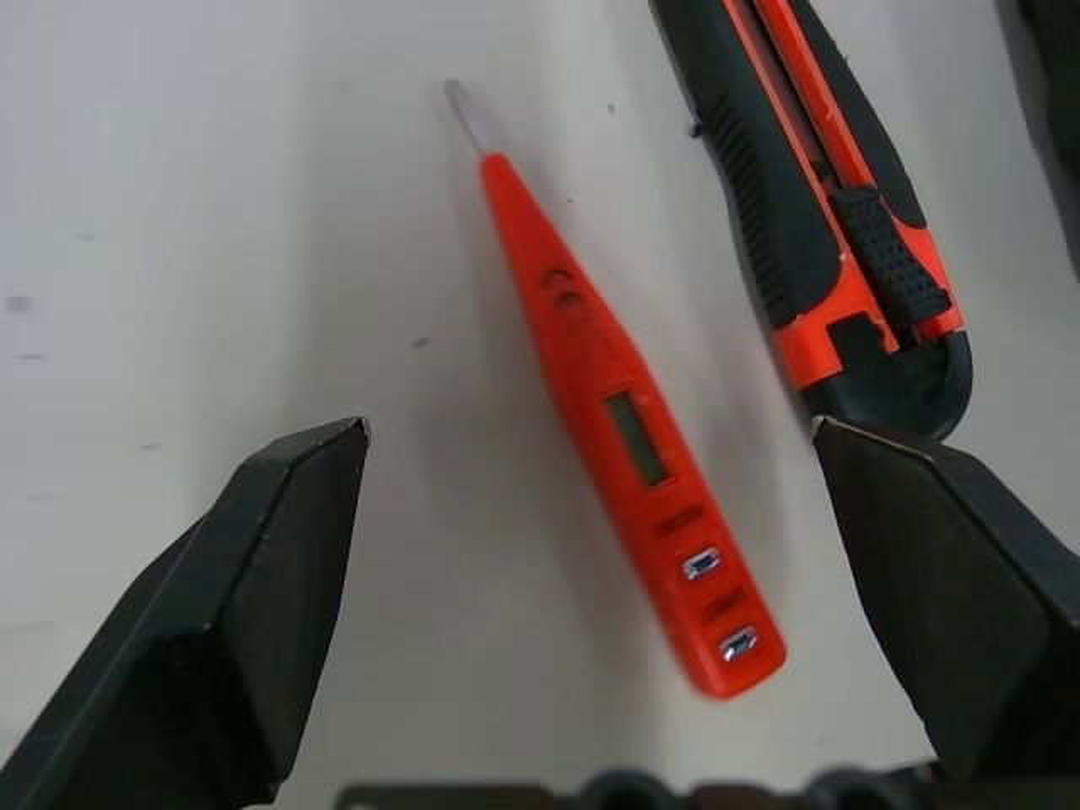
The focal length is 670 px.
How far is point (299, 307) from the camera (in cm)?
11.4
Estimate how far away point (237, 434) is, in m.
0.108
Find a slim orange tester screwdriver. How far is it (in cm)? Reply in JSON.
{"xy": [721, 631], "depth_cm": 11.5}
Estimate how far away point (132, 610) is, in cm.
6.0
